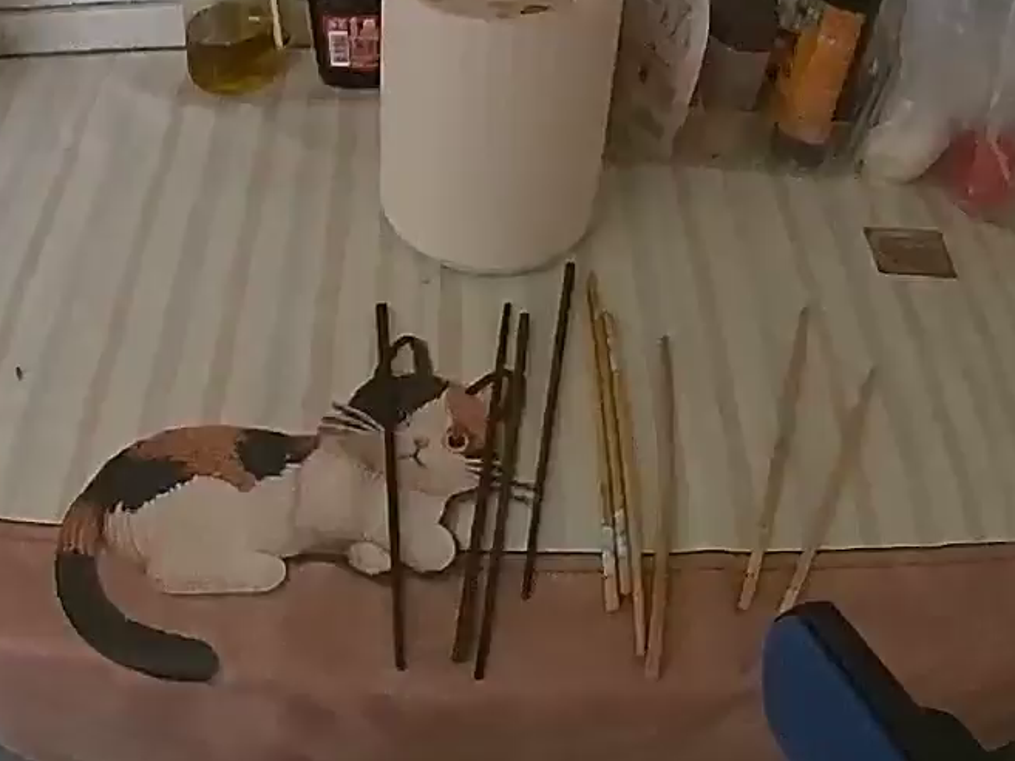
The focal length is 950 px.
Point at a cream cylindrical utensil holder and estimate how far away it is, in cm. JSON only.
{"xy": [495, 105], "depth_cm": 51.8}
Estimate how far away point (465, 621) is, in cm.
47.8
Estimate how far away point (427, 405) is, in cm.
56.6
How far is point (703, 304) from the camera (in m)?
0.608
